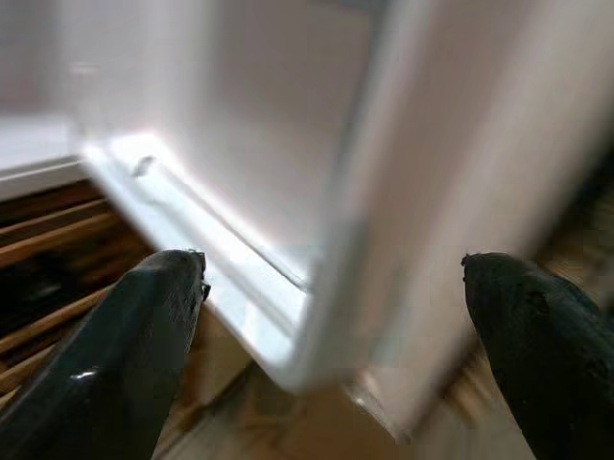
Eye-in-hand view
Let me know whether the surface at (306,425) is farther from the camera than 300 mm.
Yes.
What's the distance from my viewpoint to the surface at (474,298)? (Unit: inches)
Approximately 3.8 in.
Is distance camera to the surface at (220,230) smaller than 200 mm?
No.
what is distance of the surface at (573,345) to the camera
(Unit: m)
Approximately 0.064 m.
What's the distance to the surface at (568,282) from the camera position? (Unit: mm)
Approximately 74 mm.
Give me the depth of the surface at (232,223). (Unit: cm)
Approximately 29.7 cm.
